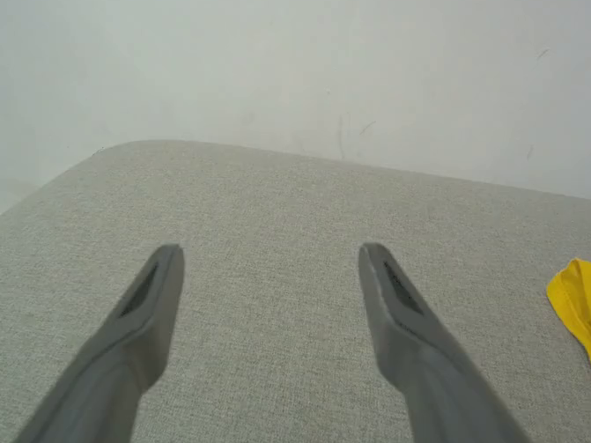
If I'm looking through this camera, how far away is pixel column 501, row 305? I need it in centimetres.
28.0
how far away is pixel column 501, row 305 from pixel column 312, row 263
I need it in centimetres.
12.7
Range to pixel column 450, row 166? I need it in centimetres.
64.7
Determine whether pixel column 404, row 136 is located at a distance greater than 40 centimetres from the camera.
Yes.
